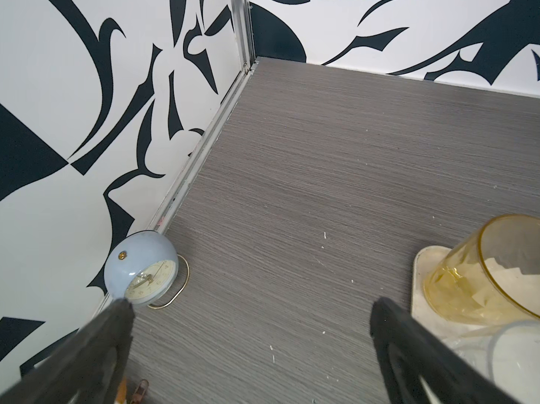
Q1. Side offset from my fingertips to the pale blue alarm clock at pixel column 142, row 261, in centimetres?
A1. 12.2 centimetres to the left

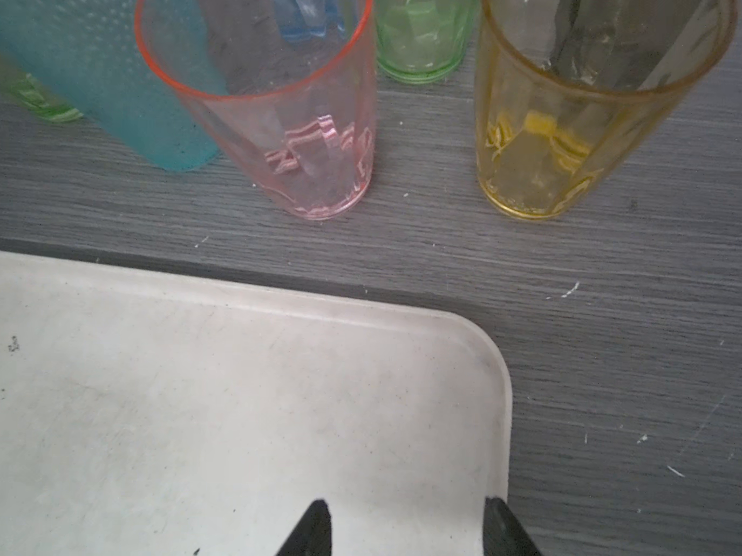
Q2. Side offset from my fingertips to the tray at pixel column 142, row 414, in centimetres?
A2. 13.6 centimetres to the left

